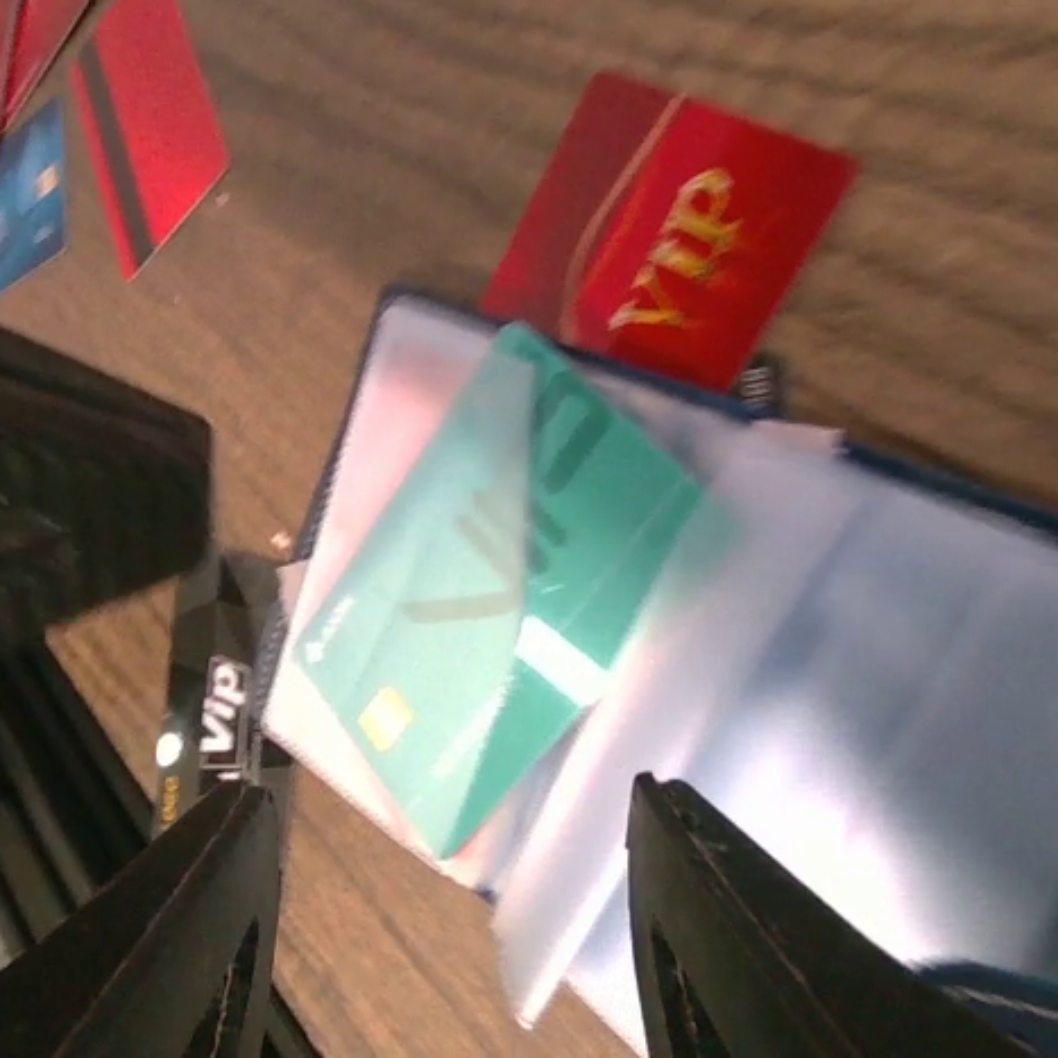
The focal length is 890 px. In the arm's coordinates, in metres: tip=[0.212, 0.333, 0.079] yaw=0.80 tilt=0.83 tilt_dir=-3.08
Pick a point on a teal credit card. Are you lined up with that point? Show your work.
Teal credit card: at (476, 594)
Going straight down, the gripper lands at: (664, 761)
Offset right in the image ≈ -0.034 m
Offset up in the image ≈ 0.025 m
Image right, in the arm's axes = (cos(yaw), sin(yaw)) = (cos(0.80), sin(0.80)) = (0.697, 0.717)
Image up, in the arm's axes = (-sin(yaw), cos(yaw)) = (-0.717, 0.697)
Move = offset right · image right + offset up · image up = -0.034 · (0.697, 0.717) + 0.025 · (-0.717, 0.697) = (-0.042, -0.007) m
New position = tip + move = (0.212, 0.333) + (-0.042, -0.007) = (0.170, 0.326) m
Distance to move = √((-0.042)² + (-0.007)²) = 0.043 m
Lined up (within 0.02 m)? 0.043 ≥ 0.02, so no
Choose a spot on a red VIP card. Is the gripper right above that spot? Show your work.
Red VIP card: at (678, 234)
Going straight down, the gripper lands at: (664, 761)
Offset right in the image ≈ 0.001 m
Offset up in the image ≈ 0.086 m
Image right, in the arm's axes = (cos(yaw), sin(yaw)) = (cos(0.80), sin(0.80)) = (0.697, 0.717)
Image up, in the arm's axes = (-sin(yaw), cos(yaw)) = (-0.717, 0.697)
Move = offset right · image right + offset up · image up = 0.001 · (0.697, 0.717) + 0.086 · (-0.717, 0.697) = (-0.061, 0.061) m
New position = tip + move = (0.212, 0.333) + (-0.061, 0.061) = (0.151, 0.394) m
Distance to move = √((-0.061)² + 0.061²) = 0.086 m
Lined up (within 0.02 m)? 0.086 ≥ 0.02, so no
